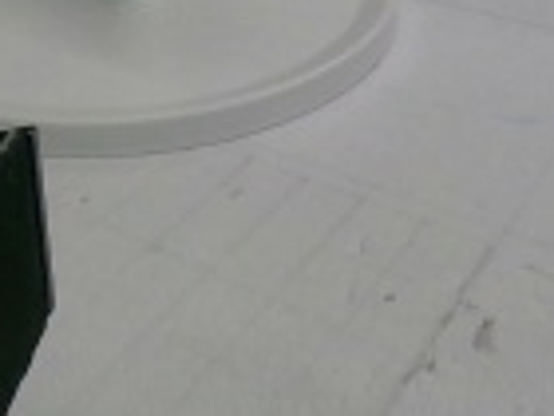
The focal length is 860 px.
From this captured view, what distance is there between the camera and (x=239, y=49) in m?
0.30

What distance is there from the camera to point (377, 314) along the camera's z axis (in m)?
0.21

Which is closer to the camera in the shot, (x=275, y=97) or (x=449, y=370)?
(x=449, y=370)

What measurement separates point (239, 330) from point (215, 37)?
0.13 meters

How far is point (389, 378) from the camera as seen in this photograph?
0.20 metres

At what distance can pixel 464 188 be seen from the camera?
0.26 metres

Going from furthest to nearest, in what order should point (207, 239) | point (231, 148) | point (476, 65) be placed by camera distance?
point (476, 65), point (231, 148), point (207, 239)

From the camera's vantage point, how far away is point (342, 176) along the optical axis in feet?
0.85

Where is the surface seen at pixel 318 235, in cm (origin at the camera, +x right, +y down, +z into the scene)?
(1.1, 0.7, 24.0)

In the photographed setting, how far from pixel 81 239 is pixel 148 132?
0.147 feet

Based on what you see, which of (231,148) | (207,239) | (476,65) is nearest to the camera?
(207,239)

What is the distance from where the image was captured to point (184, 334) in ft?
0.69

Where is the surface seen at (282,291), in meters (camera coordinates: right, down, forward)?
(0.001, 0.021, 0.222)

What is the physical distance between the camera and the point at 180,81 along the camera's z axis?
28.5 centimetres

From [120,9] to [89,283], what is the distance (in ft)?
0.46

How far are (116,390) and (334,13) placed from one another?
179 mm

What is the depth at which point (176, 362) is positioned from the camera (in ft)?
0.67

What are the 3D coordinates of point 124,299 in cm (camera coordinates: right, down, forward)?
(-3.9, 2.3, 22.0)

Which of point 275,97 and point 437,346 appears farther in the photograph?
point 275,97

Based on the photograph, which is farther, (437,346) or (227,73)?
(227,73)

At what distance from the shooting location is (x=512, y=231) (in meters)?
0.24

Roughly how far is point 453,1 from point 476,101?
79 millimetres
